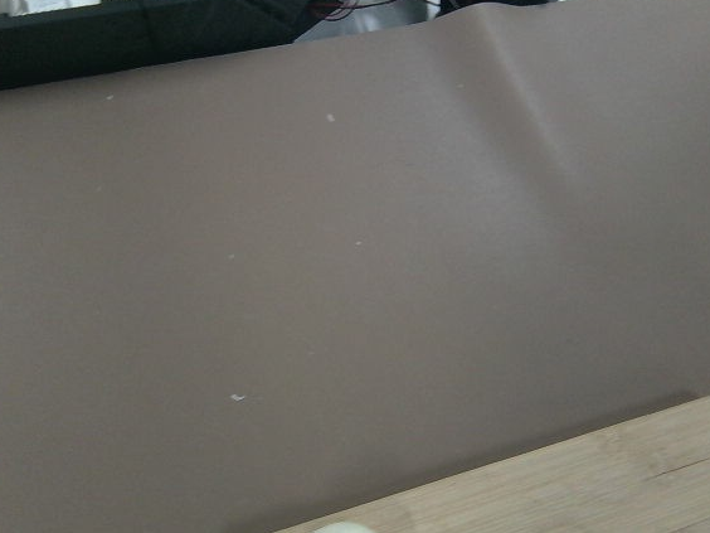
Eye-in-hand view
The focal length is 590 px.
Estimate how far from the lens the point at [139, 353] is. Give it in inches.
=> 14.3 in
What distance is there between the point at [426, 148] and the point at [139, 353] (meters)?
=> 0.247 m
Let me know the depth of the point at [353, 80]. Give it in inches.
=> 18.0 in
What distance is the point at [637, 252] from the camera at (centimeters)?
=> 42.3 cm
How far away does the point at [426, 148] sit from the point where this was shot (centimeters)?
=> 44.0 cm
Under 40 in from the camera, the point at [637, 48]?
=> Yes
